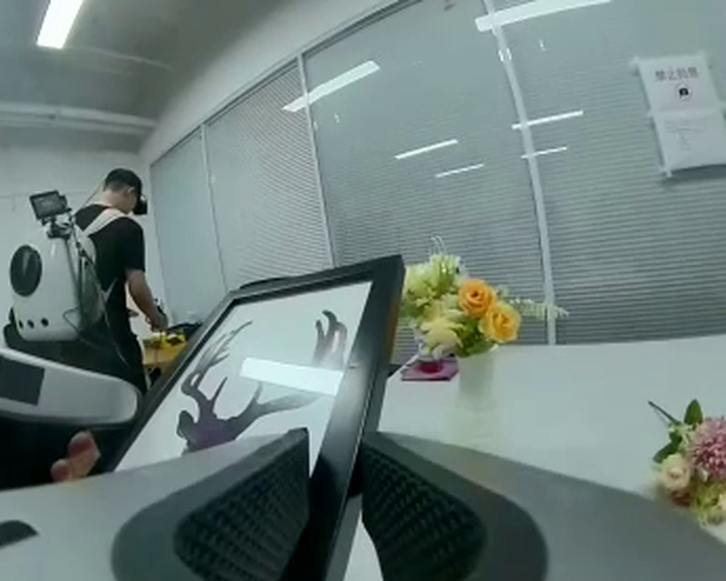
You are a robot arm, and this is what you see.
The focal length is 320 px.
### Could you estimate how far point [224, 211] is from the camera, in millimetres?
2209 millimetres or so.

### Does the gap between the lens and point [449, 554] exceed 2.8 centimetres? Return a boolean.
true

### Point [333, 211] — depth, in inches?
About 67.6 inches.

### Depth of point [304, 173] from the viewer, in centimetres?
Depth: 177.1 centimetres.

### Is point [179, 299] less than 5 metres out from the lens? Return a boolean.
true

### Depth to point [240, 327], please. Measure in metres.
Depth: 0.185 metres.

